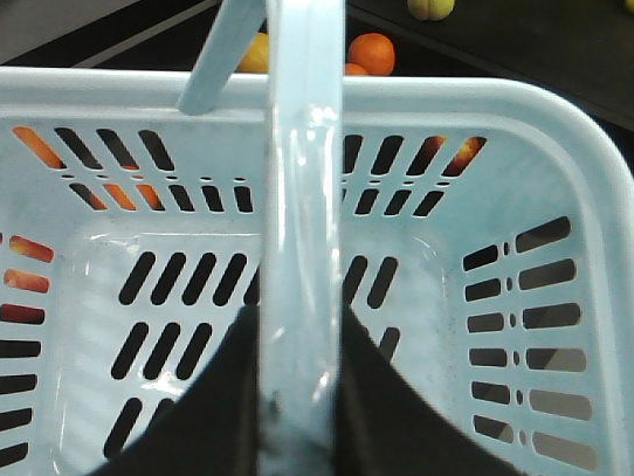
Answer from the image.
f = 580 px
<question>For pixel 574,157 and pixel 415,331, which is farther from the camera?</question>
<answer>pixel 415,331</answer>
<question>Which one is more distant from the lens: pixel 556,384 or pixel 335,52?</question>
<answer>pixel 556,384</answer>
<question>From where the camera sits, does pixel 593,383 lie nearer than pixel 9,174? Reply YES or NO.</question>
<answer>YES</answer>
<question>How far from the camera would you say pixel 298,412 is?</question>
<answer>about 9.5 centimeters</answer>
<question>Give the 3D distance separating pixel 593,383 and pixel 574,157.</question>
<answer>about 8.0 centimeters</answer>
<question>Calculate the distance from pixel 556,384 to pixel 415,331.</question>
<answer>about 10.6 centimeters</answer>
